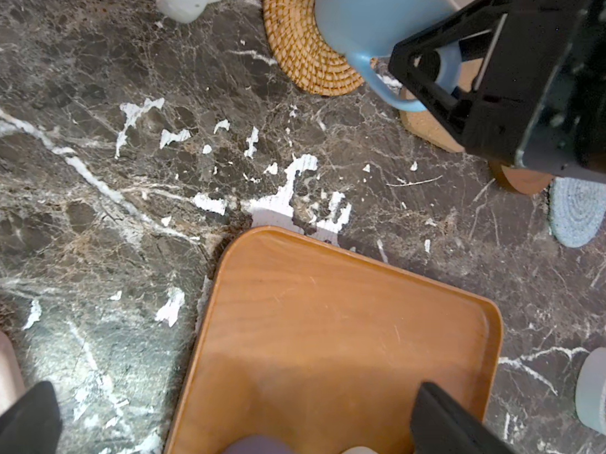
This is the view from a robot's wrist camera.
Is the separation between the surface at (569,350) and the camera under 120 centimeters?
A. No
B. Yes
B. Yes

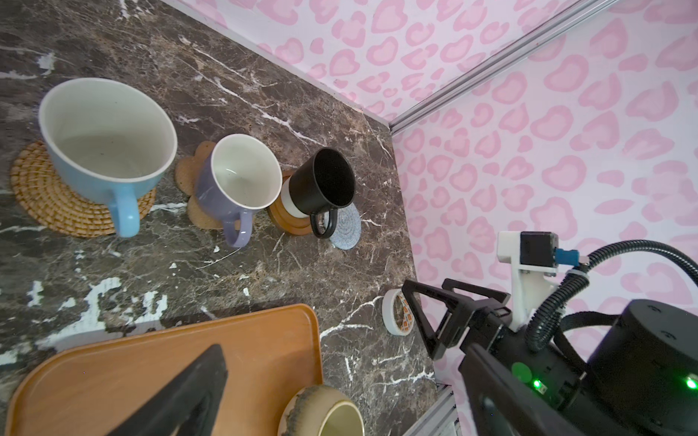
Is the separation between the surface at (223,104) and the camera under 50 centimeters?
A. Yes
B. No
A. Yes

